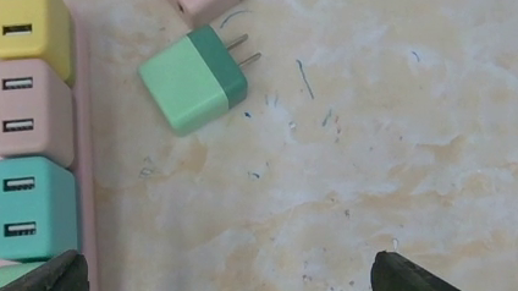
- Which of the image's two halves, left or right, should you print if you want the teal charger near [32, 190] in the print? Return JSON.
- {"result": "left"}
- If someone accidentally deleted half the image and the teal charger near [32, 190] survived, which half went, right or left? Return JSON.
- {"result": "right"}
- In a y-up frame laid over the photo, is the y component of the offset vector from the teal charger near [32, 190] toward the boxy green plug near [194, 80] negative or positive? Return JSON.
- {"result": "positive"}
